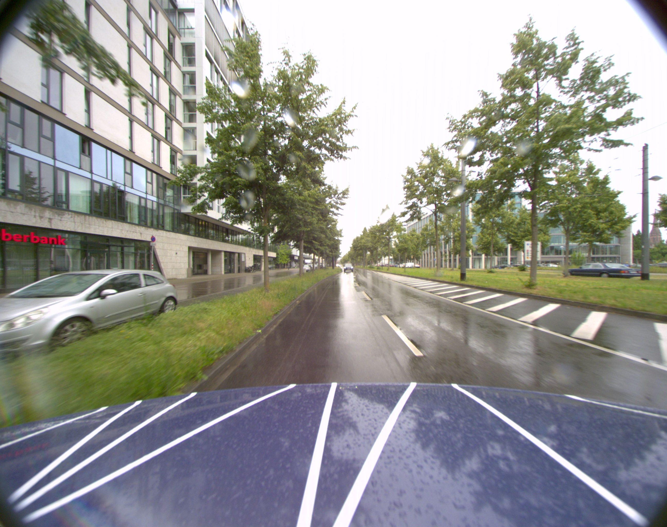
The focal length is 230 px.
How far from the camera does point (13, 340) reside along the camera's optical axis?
144 inches

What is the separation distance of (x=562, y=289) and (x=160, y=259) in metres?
29.5

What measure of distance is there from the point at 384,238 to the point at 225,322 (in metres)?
34.6

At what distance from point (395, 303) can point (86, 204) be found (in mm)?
20780

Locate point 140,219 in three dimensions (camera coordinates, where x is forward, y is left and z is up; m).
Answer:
(19.49, 16.18, 3.86)

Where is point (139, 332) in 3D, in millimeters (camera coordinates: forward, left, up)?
(4114, 3423, -1171)

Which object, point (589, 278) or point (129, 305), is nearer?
point (129, 305)

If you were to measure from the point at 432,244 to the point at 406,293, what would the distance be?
41.2 meters

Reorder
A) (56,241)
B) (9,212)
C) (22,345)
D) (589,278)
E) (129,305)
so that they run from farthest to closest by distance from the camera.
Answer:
(589,278)
(56,241)
(9,212)
(129,305)
(22,345)

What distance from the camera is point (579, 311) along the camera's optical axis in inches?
279

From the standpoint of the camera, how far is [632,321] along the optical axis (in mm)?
5831

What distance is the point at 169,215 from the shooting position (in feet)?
83.8

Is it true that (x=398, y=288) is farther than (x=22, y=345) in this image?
Yes

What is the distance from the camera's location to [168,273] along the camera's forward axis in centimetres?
2237

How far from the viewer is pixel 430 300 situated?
10.1 meters

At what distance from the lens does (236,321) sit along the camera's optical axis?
561 centimetres

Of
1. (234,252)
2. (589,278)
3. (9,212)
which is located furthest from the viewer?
(234,252)

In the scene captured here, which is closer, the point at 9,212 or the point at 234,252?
the point at 9,212

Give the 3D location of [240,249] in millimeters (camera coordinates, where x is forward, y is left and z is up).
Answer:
(38909, 15674, 2664)

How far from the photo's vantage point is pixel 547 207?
69.4 feet

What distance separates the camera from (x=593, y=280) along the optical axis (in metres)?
19.0

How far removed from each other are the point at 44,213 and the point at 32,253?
7.45 feet

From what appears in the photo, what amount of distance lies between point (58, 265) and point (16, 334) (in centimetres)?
1543
